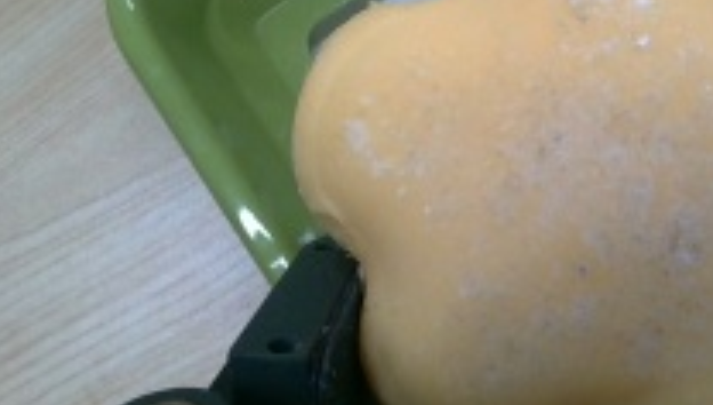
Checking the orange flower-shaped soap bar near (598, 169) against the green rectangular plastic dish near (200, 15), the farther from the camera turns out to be the green rectangular plastic dish.
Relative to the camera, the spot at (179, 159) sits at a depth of eighteen centimetres.
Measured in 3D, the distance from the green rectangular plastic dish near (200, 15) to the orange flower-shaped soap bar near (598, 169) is eleven centimetres.
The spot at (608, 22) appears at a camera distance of seven centimetres.
